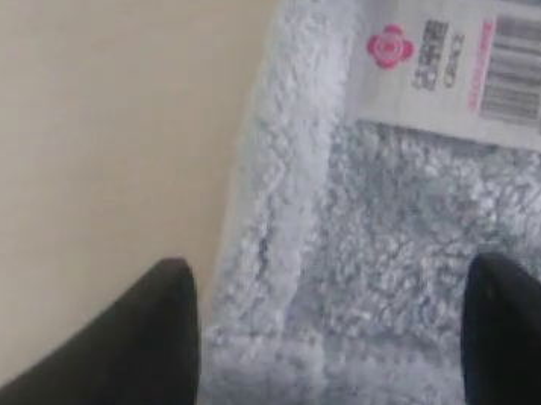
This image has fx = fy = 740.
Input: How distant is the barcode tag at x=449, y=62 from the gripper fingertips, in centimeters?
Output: Around 6.1 cm to the barcode tag at x=449, y=62.
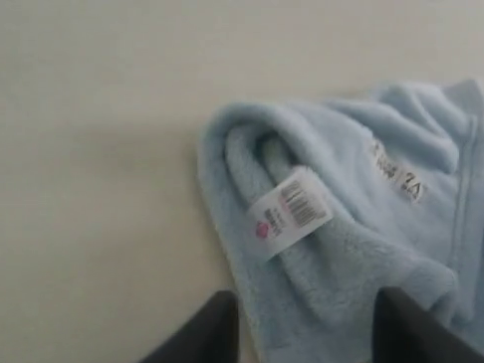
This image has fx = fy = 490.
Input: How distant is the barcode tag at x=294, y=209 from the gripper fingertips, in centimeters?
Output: Around 14.8 cm to the barcode tag at x=294, y=209.
